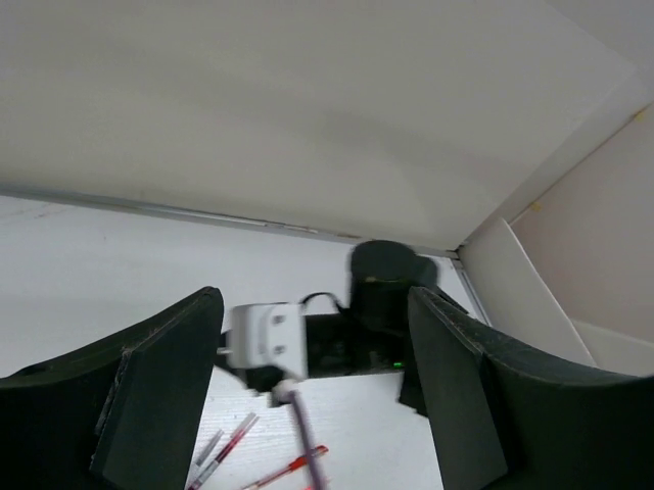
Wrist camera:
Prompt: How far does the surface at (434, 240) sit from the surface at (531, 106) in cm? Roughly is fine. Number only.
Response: 40

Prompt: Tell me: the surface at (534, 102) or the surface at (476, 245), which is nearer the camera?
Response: surface at (534, 102)

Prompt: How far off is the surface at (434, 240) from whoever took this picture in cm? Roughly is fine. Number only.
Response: 106

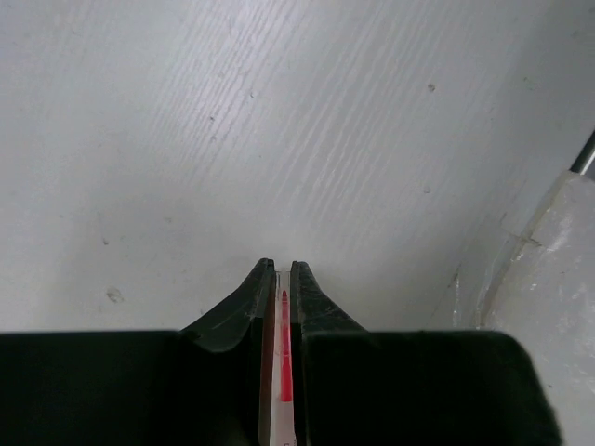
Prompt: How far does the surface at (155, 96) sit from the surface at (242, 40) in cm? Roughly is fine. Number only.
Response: 5

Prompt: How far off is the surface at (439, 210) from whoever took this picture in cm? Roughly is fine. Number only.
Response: 17

